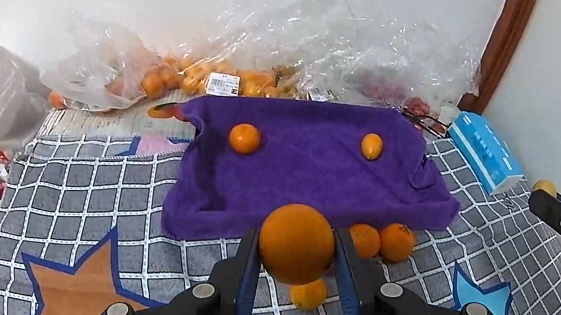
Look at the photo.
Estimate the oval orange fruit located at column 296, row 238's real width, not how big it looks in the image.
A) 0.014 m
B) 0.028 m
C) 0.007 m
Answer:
B) 0.028 m
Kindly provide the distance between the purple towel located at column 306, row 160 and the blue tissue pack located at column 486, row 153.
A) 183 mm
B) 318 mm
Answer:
B) 318 mm
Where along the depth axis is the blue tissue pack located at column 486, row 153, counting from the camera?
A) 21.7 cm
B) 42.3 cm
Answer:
B) 42.3 cm
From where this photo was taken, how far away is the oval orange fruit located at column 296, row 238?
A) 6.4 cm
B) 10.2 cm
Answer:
B) 10.2 cm
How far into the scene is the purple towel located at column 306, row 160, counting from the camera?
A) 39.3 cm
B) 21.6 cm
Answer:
A) 39.3 cm
